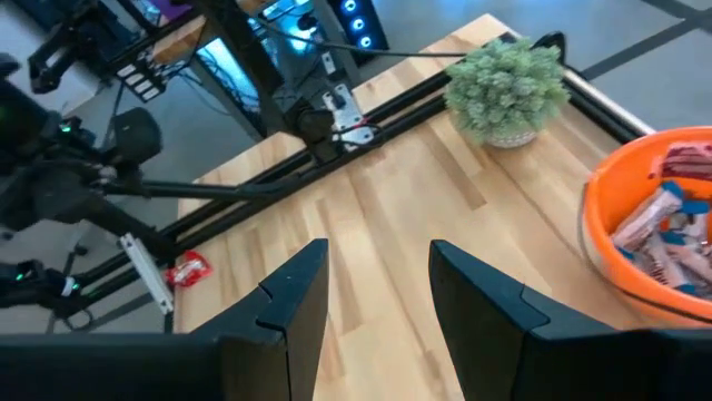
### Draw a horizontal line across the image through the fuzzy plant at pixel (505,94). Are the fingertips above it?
no

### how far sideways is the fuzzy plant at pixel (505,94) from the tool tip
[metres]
0.176 right

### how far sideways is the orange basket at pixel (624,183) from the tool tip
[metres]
0.252 right

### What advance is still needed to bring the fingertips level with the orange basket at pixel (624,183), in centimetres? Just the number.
23.6

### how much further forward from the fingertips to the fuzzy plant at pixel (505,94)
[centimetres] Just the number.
36.8

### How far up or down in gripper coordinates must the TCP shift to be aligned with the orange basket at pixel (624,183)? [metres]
0.053 down

